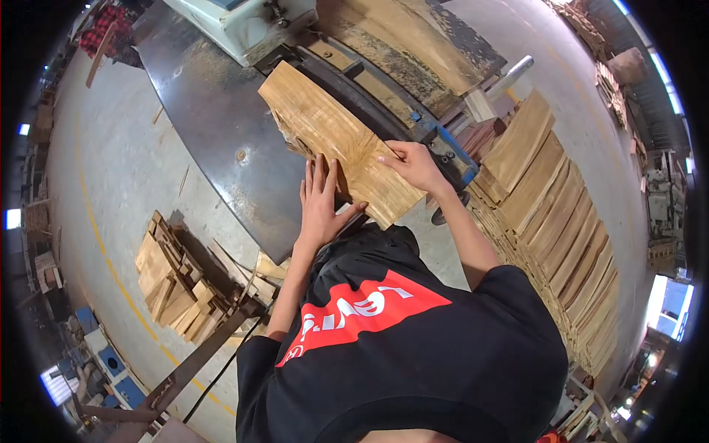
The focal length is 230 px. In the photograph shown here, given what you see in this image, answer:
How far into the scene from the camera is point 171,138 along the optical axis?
4.179 ft

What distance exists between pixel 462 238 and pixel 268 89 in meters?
0.578

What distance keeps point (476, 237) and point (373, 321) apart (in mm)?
260

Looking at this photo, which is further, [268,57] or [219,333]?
[219,333]

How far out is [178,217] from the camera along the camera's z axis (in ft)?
4.418

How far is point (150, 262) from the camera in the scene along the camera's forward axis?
1029 mm

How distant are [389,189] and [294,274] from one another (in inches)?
10.01

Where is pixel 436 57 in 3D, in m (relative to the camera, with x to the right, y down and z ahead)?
(0.229, -0.463, 0.466)

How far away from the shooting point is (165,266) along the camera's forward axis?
1.025 m

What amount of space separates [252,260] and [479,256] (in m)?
1.384

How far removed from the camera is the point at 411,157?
1.283ft

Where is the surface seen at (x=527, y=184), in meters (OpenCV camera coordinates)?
(0.649, -0.155, 0.655)

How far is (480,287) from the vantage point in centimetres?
34.3

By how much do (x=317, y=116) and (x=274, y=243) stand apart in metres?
0.319

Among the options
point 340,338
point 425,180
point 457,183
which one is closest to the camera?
point 340,338

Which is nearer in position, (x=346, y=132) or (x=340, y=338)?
(x=340, y=338)

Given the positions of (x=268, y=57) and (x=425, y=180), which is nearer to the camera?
(x=425, y=180)

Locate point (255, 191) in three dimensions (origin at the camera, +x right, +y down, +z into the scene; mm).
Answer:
(-245, -88, 530)

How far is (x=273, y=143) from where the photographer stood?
0.516m

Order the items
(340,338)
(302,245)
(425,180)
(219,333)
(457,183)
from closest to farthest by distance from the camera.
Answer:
(340,338)
(425,180)
(302,245)
(457,183)
(219,333)

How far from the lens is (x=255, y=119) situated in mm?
514

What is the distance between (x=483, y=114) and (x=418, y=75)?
0.688 feet

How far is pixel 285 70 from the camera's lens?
46.1 cm
